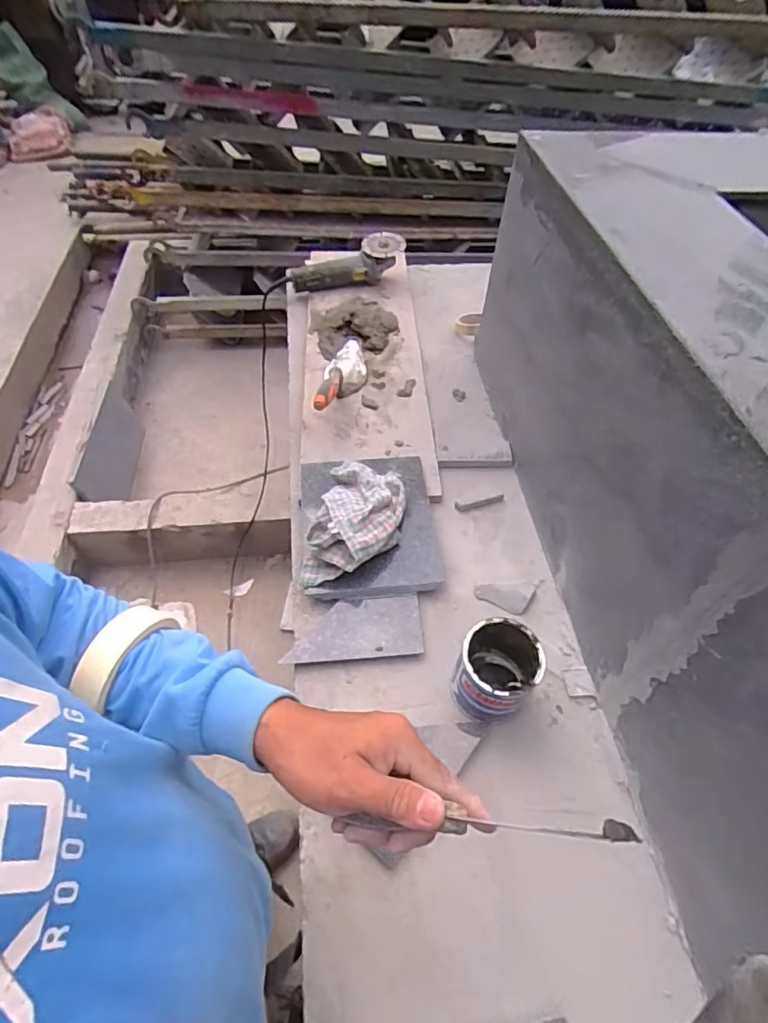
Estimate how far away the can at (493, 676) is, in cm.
69.5
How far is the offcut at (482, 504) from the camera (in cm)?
93.3
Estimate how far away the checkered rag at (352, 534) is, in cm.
84.1
